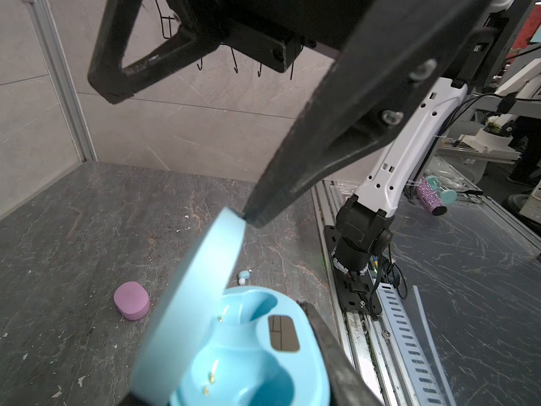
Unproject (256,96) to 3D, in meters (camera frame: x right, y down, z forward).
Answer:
(-0.040, -0.274, 0.611)

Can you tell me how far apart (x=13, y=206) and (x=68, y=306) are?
1.148ft

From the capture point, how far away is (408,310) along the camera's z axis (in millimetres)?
438

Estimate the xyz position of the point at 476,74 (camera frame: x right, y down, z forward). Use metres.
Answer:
(0.257, -0.151, 0.299)

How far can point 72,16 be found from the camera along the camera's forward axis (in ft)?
1.65

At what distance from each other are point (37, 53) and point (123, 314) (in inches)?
25.35

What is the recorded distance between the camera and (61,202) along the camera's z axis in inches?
20.14

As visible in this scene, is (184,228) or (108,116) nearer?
(184,228)

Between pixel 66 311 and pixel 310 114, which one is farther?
pixel 66 311

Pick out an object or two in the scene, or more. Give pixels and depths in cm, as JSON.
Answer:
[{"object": "lilac case", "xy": [131, 300], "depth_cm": 34.4}, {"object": "light blue charging case", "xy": [244, 351], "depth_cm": 6.2}]

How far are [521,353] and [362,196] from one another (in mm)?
342

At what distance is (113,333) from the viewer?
329 mm

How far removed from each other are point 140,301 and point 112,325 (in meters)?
0.05

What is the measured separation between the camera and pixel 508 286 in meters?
0.51

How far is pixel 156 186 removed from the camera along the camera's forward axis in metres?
0.61

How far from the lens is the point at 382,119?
91 mm

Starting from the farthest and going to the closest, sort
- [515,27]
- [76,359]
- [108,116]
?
[108,116], [76,359], [515,27]

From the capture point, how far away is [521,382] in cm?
37.6
